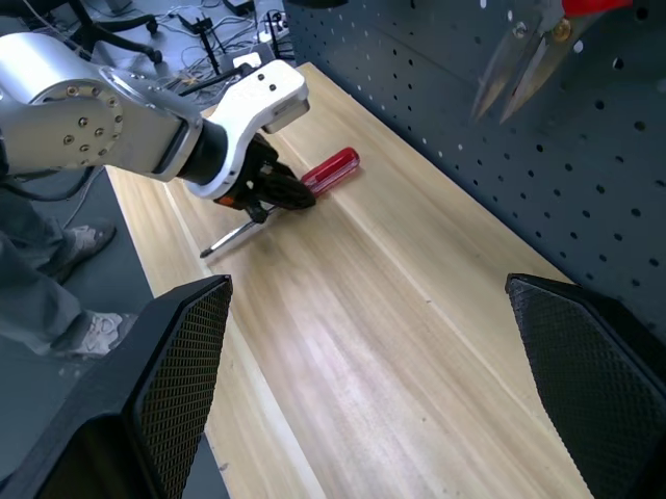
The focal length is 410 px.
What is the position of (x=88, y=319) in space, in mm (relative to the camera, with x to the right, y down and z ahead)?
(-609, 180, 1038)

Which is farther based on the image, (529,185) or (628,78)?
(529,185)

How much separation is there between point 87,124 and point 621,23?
28.0 centimetres

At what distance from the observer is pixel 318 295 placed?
351mm

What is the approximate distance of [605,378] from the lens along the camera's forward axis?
68 mm

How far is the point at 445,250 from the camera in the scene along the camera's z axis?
14.12 inches

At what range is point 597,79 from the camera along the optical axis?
0.22 m

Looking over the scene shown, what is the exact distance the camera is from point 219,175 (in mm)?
313

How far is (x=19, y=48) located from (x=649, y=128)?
330 mm

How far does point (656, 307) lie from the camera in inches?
10.34

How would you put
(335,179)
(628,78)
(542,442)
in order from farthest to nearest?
(335,179) > (542,442) > (628,78)

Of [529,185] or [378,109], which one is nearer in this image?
[529,185]

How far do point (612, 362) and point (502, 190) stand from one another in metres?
0.30

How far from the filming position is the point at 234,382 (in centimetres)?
31.8

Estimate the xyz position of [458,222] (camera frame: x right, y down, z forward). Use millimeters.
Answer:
(119, -24, 374)

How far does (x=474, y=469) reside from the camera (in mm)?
258

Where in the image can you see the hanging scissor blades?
(516, 62)

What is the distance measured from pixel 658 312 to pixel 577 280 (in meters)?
0.06
